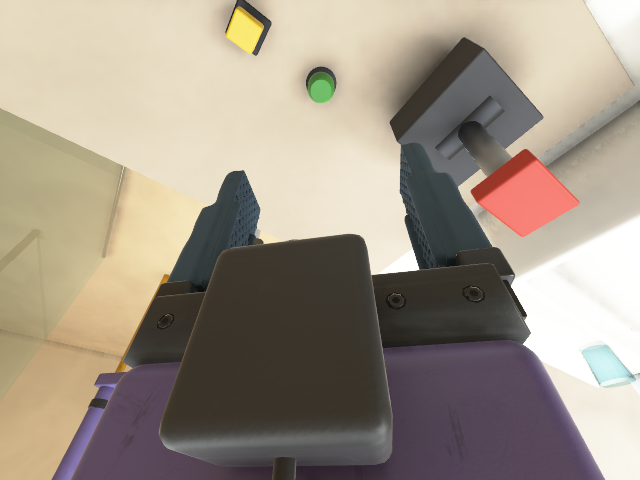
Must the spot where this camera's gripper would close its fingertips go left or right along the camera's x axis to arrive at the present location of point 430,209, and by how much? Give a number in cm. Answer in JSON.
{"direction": "right", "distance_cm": 3.8}

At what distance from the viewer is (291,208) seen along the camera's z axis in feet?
1.313

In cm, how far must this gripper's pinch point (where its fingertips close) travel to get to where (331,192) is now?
22.8

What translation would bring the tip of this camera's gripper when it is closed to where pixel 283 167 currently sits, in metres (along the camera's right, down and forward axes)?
(-0.048, -0.058, 0.199)

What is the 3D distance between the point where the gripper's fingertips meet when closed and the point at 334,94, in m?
0.182

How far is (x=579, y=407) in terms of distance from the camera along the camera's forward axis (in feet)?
7.749

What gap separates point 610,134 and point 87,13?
0.526 meters

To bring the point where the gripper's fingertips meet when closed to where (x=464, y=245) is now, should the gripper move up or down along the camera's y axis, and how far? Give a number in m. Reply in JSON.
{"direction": "down", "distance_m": 0.034}

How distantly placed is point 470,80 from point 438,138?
4.9cm

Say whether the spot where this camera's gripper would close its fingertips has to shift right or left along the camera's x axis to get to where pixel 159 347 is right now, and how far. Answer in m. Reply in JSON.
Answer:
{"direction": "left", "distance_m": 0.043}

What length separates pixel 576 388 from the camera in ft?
7.956

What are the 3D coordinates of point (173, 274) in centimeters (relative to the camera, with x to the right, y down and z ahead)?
(-5.3, 1.3, 10.3)

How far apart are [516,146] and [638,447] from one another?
10.188ft

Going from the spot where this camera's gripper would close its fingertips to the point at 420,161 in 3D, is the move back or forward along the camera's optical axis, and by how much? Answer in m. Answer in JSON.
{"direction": "back", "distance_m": 0.030}

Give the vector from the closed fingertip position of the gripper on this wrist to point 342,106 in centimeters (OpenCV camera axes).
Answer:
(2.2, -10.9, 14.7)

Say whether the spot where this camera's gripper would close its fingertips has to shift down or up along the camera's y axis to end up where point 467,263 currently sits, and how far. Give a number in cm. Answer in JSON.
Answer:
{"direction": "down", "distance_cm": 4.0}

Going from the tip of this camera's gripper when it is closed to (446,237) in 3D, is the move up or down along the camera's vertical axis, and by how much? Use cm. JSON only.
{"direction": "down", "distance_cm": 3.2}

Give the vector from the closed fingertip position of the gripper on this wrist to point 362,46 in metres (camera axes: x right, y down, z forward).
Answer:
(0.037, -0.147, 0.109)

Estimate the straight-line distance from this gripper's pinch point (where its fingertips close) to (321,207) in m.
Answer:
0.244

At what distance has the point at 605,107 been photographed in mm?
303
